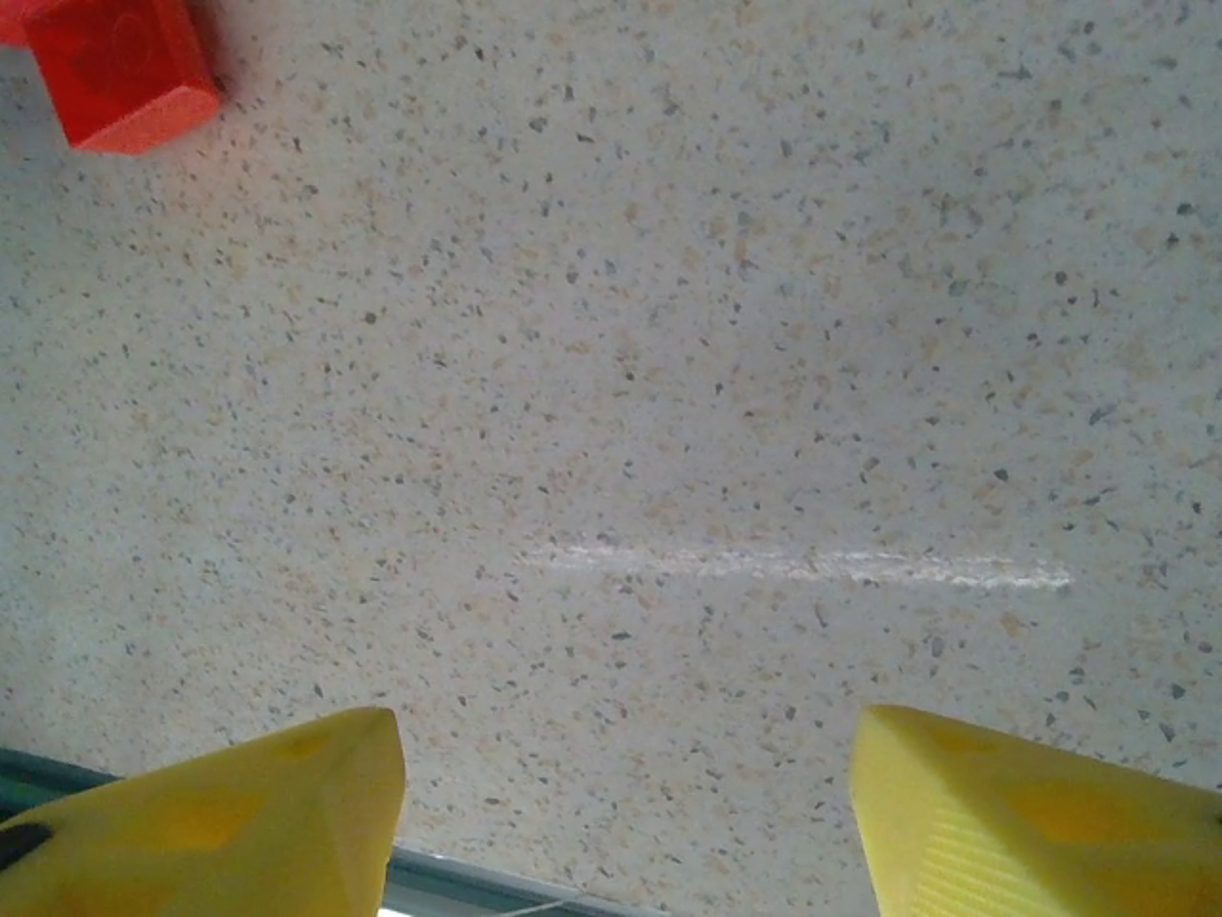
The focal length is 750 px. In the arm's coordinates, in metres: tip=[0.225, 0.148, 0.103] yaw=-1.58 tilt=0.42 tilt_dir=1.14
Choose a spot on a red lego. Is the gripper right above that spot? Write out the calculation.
Red lego: at (121, 62)
Going straight down, the gripper lands at: (774, 504)
Error right in the picture ≈ -0.160 m
Error up in the picture ≈ 0.105 m
Picture right, in the arm's axes = (cos(yaw), sin(yaw)) = (cos(-1.58), sin(-1.58)) = (-0.009, -1.000)
Picture up, in the arm's axes = (-sin(yaw), cos(yaw)) = (1.000, -0.009)
Move = error right × picture right + error up × picture up = -0.160 × (-0.009, -1.000) + 0.105 × (1.000, -0.009) = (0.106, 0.159) m
Goal = tip + move = (0.225, 0.148) + (0.106, 0.159) = (0.331, 0.307) m
Distance to move = √(0.106² + 0.159²) = 0.191 m
Lined up (within 0.02 m)? 0.191 ≥ 0.02, so no
